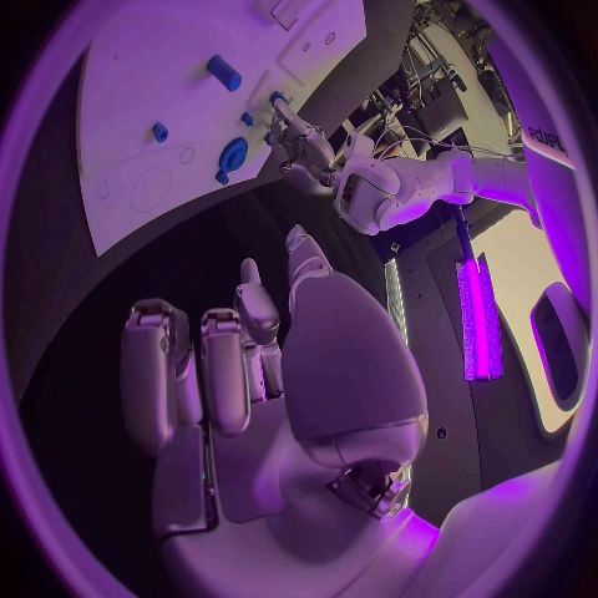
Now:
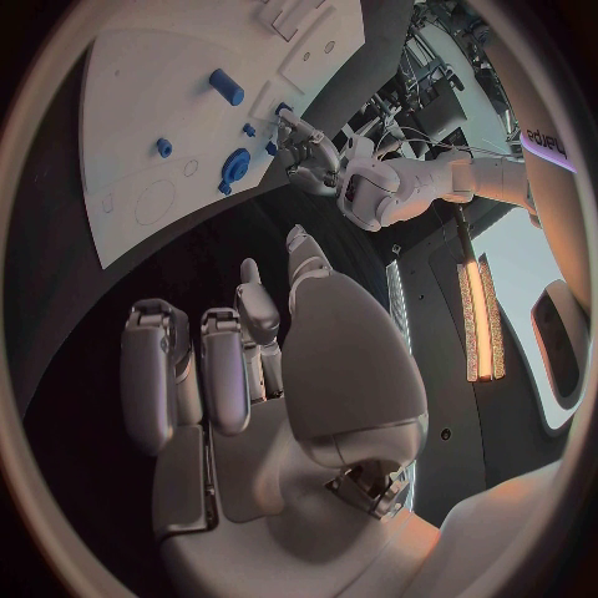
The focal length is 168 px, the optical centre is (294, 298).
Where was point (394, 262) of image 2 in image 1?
[392, 260]
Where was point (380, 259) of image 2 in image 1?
[379, 256]
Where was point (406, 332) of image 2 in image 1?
[404, 330]
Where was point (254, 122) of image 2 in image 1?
[253, 111]
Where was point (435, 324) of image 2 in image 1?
[433, 323]
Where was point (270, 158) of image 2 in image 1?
[269, 149]
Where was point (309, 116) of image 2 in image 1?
[308, 109]
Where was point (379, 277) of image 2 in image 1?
[377, 275]
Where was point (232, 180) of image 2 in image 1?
[229, 169]
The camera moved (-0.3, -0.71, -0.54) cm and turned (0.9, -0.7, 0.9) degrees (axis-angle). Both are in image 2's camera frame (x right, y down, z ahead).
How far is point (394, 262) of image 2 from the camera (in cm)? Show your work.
Same point in image 1: (392, 260)
Lens distortion: too large to triangulate
Estimated depth ≈ 252.2 cm
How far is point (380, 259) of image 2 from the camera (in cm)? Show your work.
Same point in image 1: (379, 256)
Lens distortion: too large to triangulate
Estimated depth ≈ 258.3 cm
